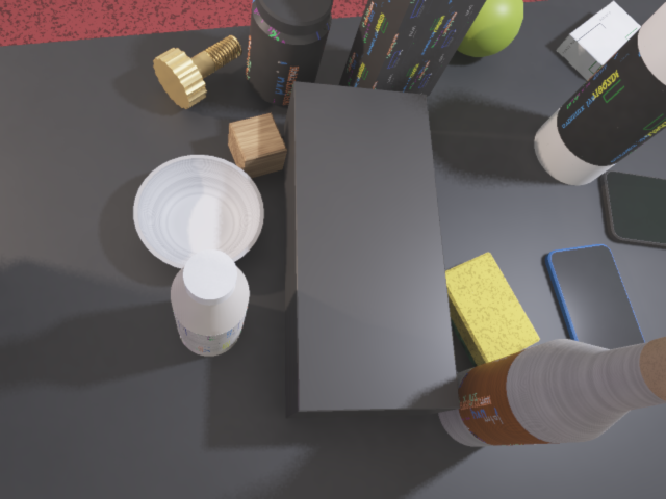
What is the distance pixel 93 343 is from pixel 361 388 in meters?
0.204

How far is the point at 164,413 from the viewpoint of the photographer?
0.410 metres

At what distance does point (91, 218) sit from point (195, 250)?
3.40 inches

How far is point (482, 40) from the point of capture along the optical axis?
542 millimetres

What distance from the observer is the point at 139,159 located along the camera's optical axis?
475 millimetres

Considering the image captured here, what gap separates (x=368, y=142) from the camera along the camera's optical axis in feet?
1.467

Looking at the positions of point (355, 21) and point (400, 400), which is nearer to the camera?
point (400, 400)

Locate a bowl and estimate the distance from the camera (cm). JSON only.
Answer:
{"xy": [198, 209], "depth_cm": 46.5}

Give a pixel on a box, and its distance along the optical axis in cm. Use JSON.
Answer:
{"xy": [597, 40], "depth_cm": 60.0}

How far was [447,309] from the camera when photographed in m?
0.411

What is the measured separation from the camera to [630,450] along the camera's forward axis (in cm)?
47.4

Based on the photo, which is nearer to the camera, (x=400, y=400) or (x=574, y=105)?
(x=400, y=400)

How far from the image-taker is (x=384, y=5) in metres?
0.411

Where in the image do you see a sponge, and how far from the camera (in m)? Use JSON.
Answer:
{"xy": [486, 312], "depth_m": 0.463}

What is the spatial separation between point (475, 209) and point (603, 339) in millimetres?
162

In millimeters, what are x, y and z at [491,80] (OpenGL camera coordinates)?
(167, 178, -586)

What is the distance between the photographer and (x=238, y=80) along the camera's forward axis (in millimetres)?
522

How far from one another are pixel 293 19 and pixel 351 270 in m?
0.196

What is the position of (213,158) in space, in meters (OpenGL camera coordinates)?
(-0.098, 0.075, -0.456)

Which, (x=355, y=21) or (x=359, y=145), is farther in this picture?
(x=355, y=21)
